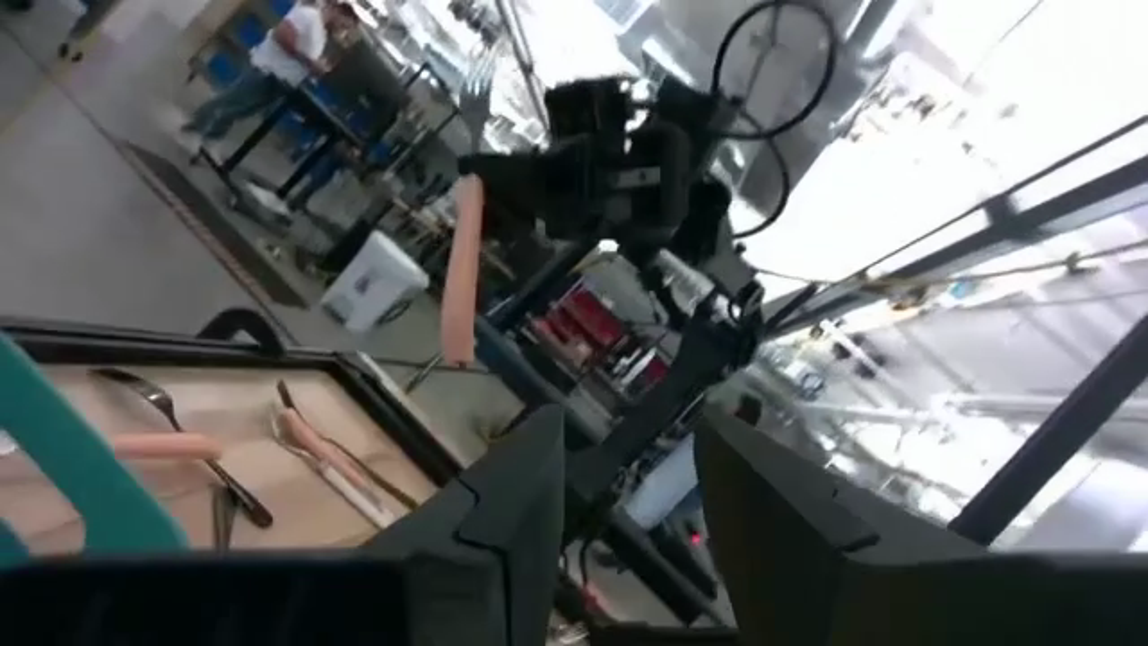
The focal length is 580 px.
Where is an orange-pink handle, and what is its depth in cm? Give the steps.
Position in the image: (460, 293)
Endpoints: (456, 363), (467, 175)
Apparent size = √((467 - 456)² + (363 - 175)²) = 188 px
True size ≈ 11.1 cm
Distance = focal length · true size / apparent size = 580 · 11.1 / 188 = 34.2 cm
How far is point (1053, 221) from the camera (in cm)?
271.0
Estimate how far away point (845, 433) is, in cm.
467.9
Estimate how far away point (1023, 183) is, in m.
2.85
